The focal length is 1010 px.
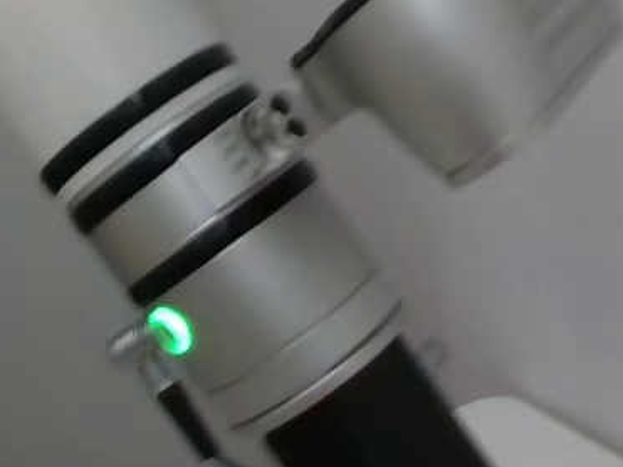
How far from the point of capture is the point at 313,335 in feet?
0.888

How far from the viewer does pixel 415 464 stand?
0.907ft

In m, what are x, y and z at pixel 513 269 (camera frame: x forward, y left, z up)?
(0.684, -0.135, -0.024)

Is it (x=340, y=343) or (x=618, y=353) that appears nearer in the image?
(x=340, y=343)

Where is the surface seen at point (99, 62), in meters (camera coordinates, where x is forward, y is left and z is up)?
(0.259, 0.053, 0.043)

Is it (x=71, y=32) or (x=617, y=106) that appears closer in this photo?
(x=71, y=32)

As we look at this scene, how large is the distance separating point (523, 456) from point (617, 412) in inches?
3.00

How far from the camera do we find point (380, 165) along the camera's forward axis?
2.581 ft

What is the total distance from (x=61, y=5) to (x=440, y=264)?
0.538 m

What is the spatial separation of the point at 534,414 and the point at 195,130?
1.720ft

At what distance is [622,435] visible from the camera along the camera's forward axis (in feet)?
2.103

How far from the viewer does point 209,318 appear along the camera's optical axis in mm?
271

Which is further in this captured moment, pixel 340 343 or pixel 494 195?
pixel 494 195

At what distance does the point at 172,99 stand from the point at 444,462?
0.123 meters

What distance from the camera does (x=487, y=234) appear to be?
2.279 feet

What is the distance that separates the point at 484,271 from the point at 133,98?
49.1cm

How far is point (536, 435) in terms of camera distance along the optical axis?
699 mm

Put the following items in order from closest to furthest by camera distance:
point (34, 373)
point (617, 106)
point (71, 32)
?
point (71, 32), point (617, 106), point (34, 373)

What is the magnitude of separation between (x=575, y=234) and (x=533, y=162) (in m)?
0.051

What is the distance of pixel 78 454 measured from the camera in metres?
1.298

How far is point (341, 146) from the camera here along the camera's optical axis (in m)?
0.823

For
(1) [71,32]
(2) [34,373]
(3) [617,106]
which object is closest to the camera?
(1) [71,32]

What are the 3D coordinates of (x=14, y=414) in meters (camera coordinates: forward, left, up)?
(1.258, 0.370, -0.225)
